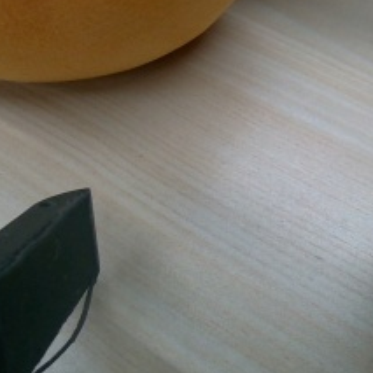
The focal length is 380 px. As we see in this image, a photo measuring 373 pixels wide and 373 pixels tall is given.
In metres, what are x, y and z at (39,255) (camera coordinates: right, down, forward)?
(-0.024, 0.011, 0.066)

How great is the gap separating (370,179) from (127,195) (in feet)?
0.247

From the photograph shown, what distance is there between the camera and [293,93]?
0.433 feet

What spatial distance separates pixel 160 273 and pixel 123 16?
6.6cm

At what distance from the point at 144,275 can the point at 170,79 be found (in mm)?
71

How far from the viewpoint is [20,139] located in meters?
0.130

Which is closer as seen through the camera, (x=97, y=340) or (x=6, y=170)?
(x=97, y=340)

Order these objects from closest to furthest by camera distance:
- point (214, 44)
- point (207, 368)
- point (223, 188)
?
point (207, 368)
point (223, 188)
point (214, 44)

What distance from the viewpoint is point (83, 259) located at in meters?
0.080

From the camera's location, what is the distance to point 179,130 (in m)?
0.128

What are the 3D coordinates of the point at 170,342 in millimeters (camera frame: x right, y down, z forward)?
(-4, 38, 96)

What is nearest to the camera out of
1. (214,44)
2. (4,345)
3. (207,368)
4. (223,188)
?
(4,345)

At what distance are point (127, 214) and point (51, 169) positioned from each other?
29 mm

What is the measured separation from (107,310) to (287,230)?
5.3 cm

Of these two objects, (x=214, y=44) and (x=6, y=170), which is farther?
(x=214, y=44)

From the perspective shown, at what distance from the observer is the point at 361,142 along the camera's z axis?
0.393ft

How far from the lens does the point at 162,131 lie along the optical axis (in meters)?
0.128

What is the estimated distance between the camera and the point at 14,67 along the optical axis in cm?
10.7

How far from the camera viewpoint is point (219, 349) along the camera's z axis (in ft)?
0.308

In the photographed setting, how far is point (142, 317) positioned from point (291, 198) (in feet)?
0.175

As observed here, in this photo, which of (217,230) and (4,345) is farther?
(217,230)

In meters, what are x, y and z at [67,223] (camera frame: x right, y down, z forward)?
(-0.022, 0.007, 0.074)

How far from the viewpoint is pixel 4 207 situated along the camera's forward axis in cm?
11.8
